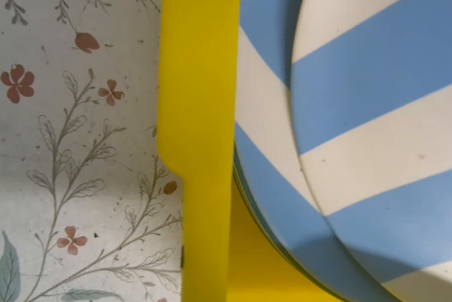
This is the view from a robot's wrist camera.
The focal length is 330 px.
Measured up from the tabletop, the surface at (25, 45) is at 0.0 centimetres.
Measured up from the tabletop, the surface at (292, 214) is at 4.5 centimetres.
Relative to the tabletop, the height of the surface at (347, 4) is 6.5 centimetres.
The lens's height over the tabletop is 18.3 centimetres.
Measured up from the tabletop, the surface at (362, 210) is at 5.6 centimetres.
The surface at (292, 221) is 4.5 centimetres above the tabletop.
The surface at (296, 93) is 4.8 centimetres above the tabletop.
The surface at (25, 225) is 0.0 centimetres above the tabletop.
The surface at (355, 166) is 5.7 centimetres above the tabletop.
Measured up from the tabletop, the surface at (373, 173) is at 6.2 centimetres.
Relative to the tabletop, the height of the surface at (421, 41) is 7.9 centimetres.
